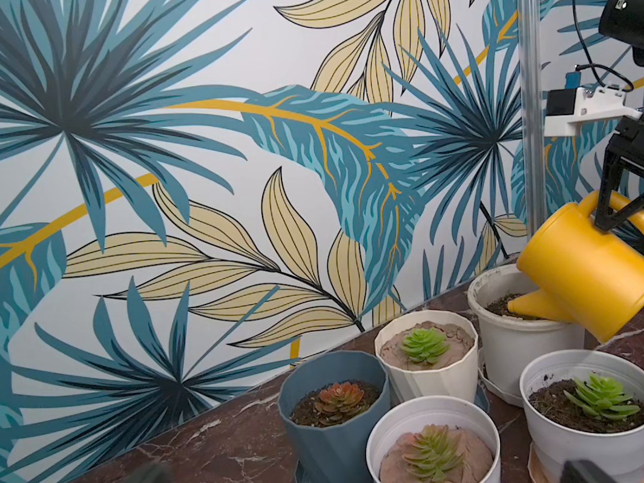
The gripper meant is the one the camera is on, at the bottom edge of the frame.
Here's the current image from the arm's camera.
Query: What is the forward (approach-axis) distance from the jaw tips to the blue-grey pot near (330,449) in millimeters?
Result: 238
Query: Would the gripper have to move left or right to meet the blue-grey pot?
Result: left
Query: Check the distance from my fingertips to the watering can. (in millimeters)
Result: 399
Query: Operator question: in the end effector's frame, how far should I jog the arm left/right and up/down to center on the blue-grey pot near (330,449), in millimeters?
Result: left: 36, down: 293
